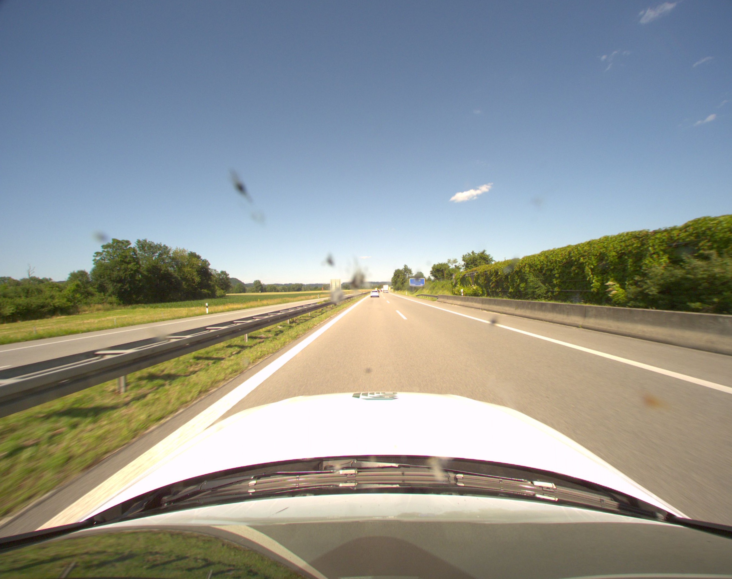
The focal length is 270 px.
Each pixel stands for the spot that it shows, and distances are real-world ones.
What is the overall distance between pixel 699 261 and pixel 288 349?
36.9ft

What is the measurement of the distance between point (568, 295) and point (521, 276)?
166 inches

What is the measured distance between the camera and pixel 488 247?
1525 inches

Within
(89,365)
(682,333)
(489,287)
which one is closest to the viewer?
(89,365)

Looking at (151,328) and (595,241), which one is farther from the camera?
(151,328)

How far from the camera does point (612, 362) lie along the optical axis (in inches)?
217

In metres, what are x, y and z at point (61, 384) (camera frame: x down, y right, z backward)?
(1.06, -3.46, -3.06)

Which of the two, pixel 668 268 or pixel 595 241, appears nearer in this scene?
pixel 668 268

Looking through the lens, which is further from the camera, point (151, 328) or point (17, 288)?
point (17, 288)

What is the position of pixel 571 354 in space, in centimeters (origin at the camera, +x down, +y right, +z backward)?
(148, 449, -613)

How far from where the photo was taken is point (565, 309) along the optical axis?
11.6m

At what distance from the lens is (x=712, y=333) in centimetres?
655

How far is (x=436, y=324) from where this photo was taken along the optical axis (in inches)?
464

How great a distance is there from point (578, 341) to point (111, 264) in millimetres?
85148

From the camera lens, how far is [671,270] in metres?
8.29

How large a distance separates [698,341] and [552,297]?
29.4 feet

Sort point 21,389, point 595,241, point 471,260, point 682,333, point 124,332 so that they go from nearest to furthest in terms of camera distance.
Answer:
point 21,389, point 682,333, point 595,241, point 124,332, point 471,260

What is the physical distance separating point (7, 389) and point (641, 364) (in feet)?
29.8

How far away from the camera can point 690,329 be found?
23.0 feet

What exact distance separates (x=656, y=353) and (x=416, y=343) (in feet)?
17.8

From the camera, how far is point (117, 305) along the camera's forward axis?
5886 cm

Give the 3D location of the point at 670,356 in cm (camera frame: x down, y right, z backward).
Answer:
(147, 656, -599)

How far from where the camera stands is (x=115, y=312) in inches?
1833
